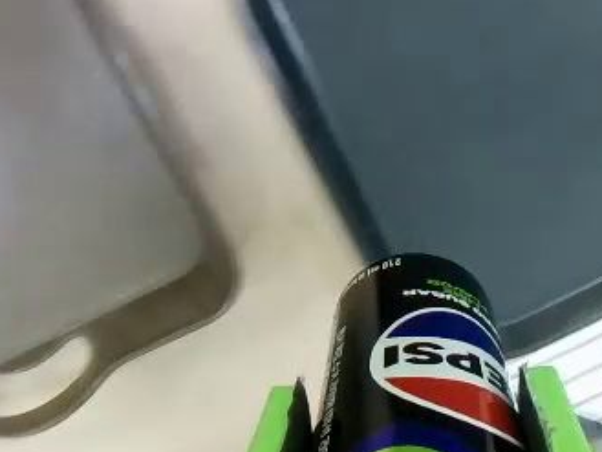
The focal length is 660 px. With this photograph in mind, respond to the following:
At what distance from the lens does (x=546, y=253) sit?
0.321 m

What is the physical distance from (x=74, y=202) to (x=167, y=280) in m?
0.061

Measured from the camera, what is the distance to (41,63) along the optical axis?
28.7cm

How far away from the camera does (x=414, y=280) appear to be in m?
0.167

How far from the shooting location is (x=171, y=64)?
29.1 centimetres

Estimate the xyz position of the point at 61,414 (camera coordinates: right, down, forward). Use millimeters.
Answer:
(-127, 97, 321)

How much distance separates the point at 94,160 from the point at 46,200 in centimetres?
3.4

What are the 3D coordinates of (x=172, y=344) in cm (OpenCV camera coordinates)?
(-6.9, 6.3, 34.4)

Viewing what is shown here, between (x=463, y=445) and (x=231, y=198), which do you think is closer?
(x=463, y=445)

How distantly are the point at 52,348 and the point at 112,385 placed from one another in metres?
0.040

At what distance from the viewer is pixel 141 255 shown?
323mm

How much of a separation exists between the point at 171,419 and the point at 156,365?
0.038 m

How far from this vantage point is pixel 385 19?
0.280 meters

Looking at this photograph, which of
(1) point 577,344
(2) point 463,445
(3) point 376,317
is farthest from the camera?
(1) point 577,344

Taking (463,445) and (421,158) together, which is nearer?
(463,445)

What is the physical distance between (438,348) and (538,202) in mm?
199

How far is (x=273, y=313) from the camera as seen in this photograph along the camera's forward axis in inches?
13.25

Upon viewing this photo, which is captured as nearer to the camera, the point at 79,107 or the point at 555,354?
the point at 79,107

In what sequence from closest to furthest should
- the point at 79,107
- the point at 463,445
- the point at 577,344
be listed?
the point at 463,445 < the point at 79,107 < the point at 577,344

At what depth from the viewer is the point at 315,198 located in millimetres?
313

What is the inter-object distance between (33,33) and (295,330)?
0.643ft

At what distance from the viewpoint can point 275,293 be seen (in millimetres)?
332

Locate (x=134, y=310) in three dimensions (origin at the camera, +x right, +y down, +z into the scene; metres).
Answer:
(-0.086, 0.043, 0.331)
